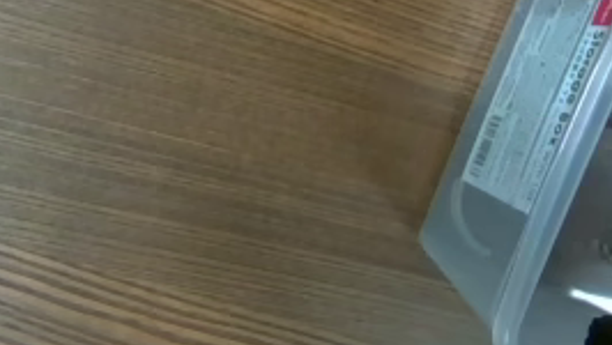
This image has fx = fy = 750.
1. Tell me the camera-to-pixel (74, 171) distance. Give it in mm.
approx. 301 millimetres
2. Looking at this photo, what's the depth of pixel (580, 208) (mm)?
approx. 358 millimetres
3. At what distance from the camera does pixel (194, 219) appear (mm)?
approx. 317 millimetres
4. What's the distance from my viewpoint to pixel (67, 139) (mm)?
approx. 297 millimetres
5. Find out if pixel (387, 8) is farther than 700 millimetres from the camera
nope
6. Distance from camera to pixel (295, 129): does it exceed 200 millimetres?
yep
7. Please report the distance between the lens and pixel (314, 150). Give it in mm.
approx. 322 millimetres
